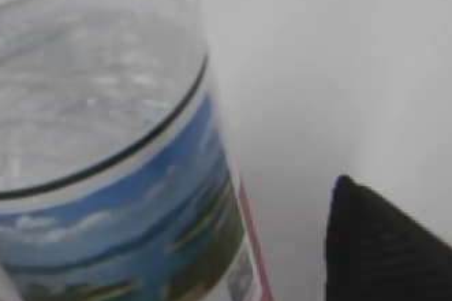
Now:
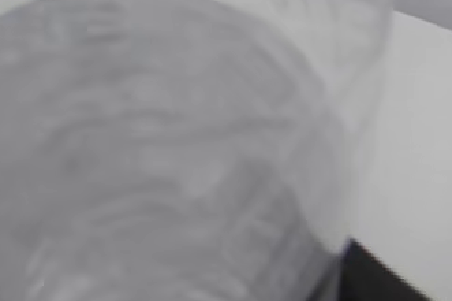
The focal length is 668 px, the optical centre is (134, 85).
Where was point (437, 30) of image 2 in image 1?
out of view
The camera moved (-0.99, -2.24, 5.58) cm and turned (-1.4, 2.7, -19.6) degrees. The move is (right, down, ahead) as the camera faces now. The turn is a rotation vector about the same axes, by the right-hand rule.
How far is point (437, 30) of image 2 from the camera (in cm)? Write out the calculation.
In image 1: out of view, so can't triangulate
Estimated depth ≈ 32.4 cm
